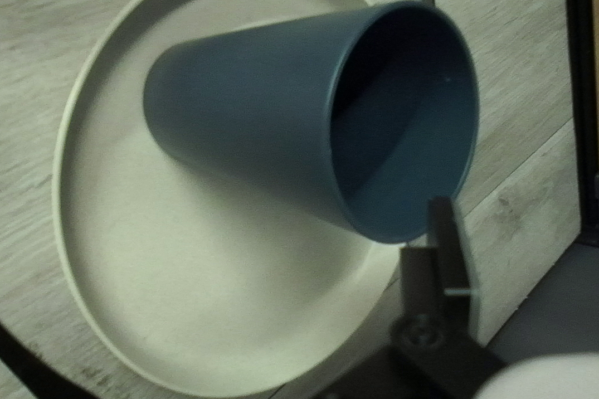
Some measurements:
6 cm: is the blue cup seen at (320, 104) wider than that?
Yes
